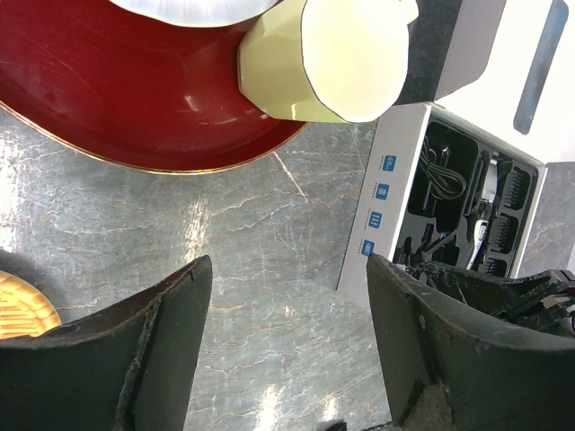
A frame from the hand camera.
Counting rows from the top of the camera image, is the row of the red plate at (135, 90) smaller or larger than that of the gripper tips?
The row number is smaller for the red plate at (135, 90).
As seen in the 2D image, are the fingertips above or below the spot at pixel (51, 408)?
The fingertips appear above the spot at pixel (51, 408) in the 2D image.
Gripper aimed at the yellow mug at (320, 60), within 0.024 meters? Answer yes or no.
No
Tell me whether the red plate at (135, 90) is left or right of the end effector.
The red plate at (135, 90)? left.
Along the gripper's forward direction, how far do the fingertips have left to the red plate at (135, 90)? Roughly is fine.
Roughly 0.14 meters.
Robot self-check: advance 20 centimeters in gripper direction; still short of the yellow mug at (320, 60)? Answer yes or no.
No
